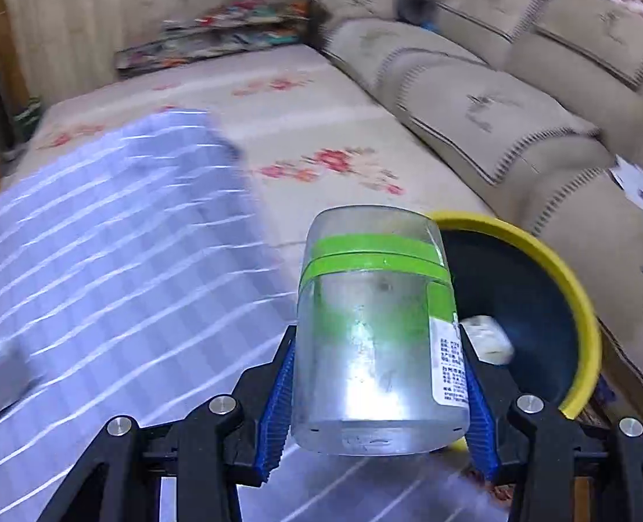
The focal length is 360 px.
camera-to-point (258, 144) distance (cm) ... 122
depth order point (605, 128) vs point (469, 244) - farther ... point (605, 128)
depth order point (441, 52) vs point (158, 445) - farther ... point (441, 52)
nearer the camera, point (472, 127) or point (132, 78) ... point (472, 127)
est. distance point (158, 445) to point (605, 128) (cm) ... 142
